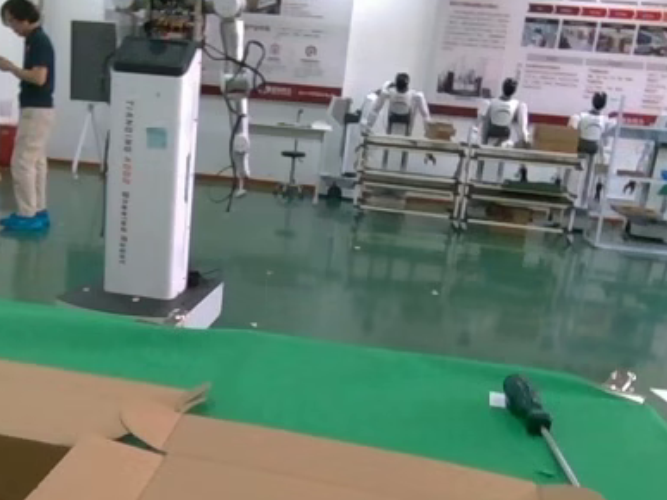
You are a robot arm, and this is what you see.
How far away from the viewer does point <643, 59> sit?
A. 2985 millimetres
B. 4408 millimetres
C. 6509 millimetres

C.

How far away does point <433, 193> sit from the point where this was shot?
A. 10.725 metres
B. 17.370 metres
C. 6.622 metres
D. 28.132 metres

C.

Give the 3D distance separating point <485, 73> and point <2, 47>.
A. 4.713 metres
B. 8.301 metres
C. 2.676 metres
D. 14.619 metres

A.

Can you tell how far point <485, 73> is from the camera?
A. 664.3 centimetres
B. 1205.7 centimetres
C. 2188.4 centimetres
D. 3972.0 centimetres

A.

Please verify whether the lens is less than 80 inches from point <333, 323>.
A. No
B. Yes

A.

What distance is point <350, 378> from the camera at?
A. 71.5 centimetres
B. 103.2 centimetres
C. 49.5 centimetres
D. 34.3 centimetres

A.

